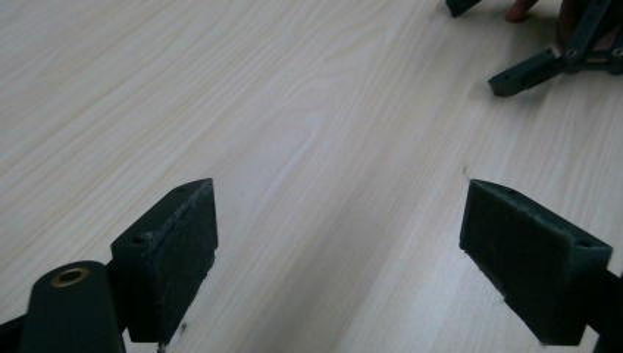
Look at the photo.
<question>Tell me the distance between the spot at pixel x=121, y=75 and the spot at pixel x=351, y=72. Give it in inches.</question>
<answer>6.8</answer>
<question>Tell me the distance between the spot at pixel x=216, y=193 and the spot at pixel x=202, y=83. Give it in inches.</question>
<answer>3.6</answer>
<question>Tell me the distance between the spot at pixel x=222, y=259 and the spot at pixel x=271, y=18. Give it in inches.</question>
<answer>8.0</answer>
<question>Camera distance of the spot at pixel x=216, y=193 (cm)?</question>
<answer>19.7</answer>
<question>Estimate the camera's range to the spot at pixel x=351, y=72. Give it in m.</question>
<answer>0.246</answer>
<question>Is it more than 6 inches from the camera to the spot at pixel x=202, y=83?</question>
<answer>Yes</answer>
